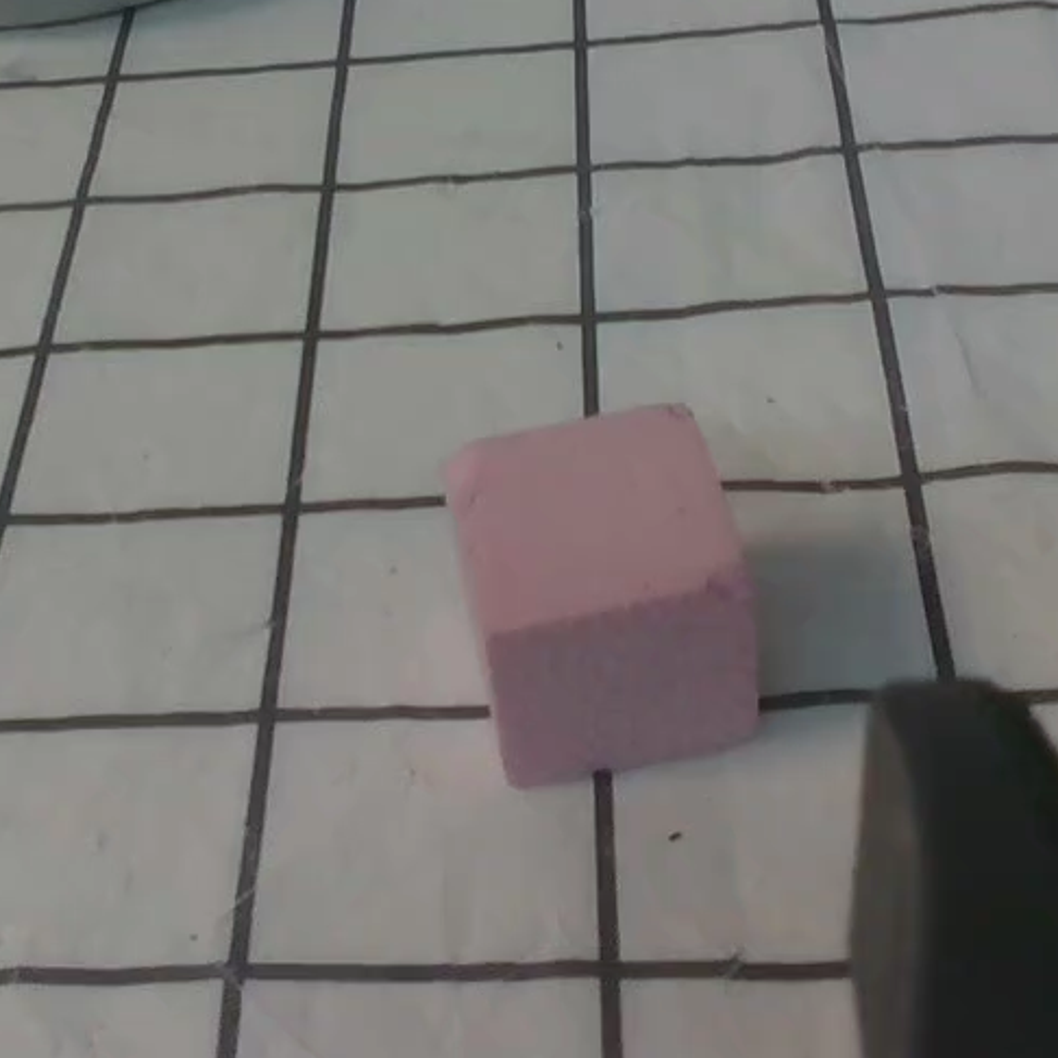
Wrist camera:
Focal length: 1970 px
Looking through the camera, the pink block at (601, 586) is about 9.7 inches away.
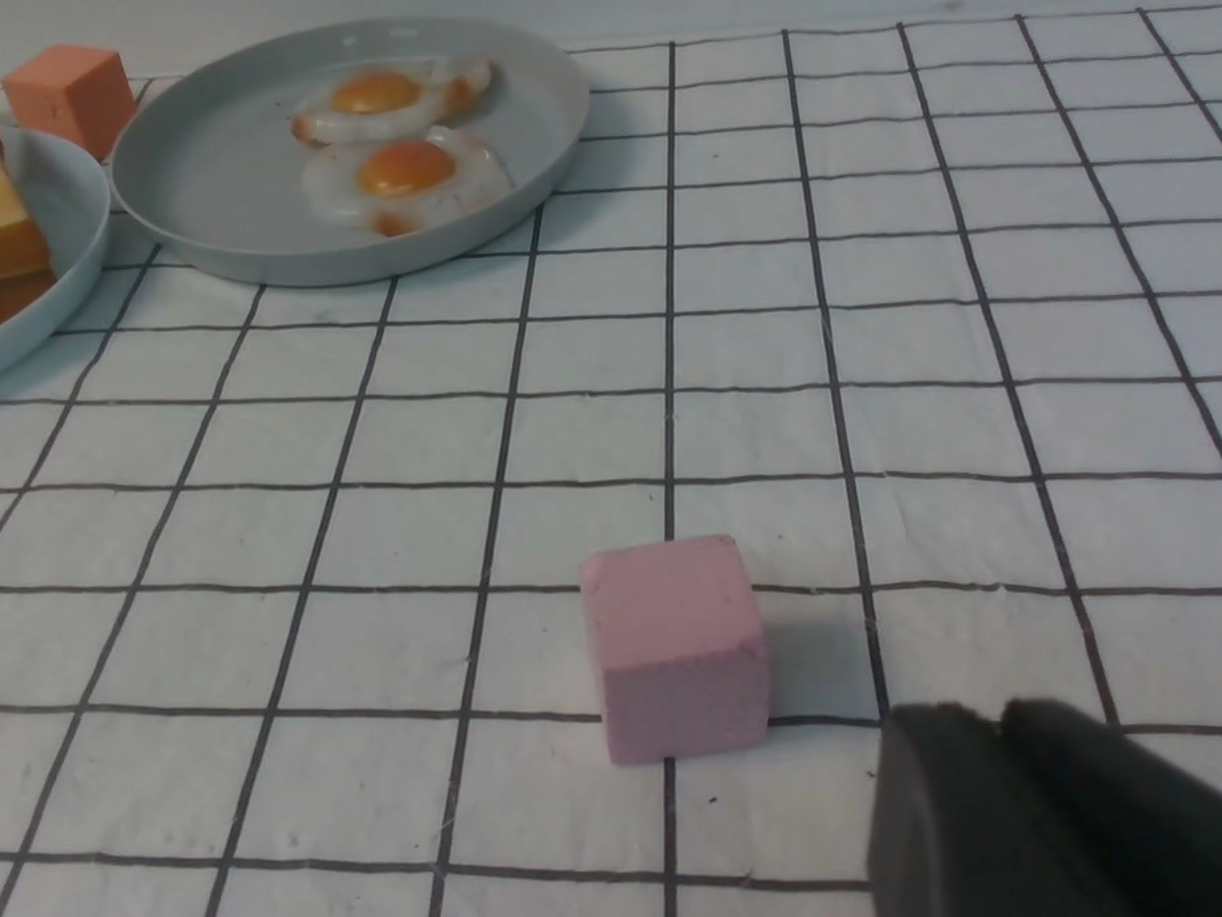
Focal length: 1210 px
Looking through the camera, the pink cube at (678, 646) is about 9.7 inches away.
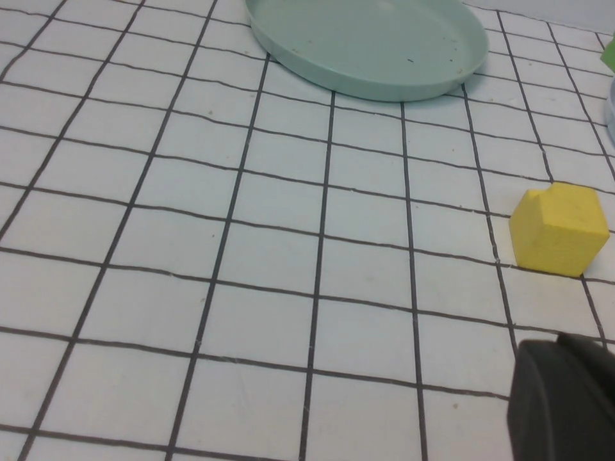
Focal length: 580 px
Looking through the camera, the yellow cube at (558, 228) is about 11.1 inches away.
